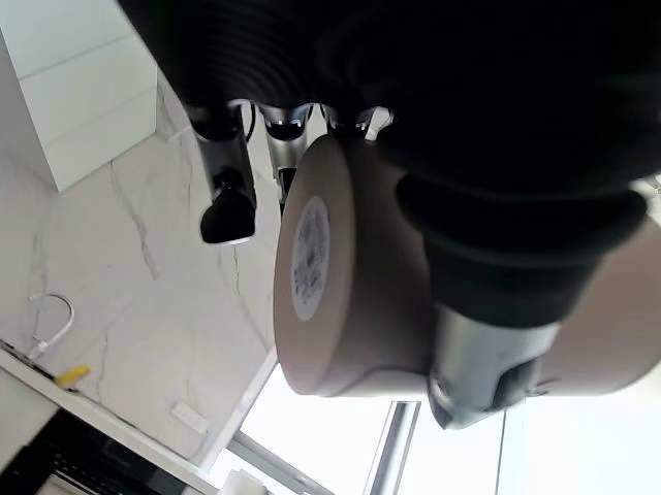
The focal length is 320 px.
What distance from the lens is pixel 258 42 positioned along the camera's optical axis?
0.07m

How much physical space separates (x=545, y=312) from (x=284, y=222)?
0.10 metres

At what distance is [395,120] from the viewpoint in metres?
0.06

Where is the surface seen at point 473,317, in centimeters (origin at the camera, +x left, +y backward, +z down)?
(-2.9, -6.8, 1.1)

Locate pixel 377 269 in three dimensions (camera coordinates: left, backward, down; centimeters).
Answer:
(-1.1, -8.5, 0.1)

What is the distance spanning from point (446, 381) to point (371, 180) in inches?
2.28

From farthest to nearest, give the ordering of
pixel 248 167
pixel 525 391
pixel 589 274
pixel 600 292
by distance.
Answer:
1. pixel 248 167
2. pixel 600 292
3. pixel 525 391
4. pixel 589 274

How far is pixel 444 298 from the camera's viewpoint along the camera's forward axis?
7.1 centimetres

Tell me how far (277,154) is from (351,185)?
0.224ft

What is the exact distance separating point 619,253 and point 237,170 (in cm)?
14.1

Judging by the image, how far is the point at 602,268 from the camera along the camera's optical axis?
104 millimetres

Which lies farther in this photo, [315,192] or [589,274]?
[315,192]

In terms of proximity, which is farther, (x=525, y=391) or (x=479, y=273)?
(x=525, y=391)

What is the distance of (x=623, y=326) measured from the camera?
0.354ft

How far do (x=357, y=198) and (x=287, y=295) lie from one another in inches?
2.16

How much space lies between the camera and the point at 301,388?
0.10m

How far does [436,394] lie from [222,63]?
104 mm

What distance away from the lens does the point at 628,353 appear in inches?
4.25

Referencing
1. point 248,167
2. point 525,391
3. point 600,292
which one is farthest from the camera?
point 248,167

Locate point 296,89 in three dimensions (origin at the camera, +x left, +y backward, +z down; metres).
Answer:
(0.009, -0.081, -0.044)

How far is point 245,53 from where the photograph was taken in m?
0.07

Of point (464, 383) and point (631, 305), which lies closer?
point (464, 383)

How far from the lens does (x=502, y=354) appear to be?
7.2 centimetres
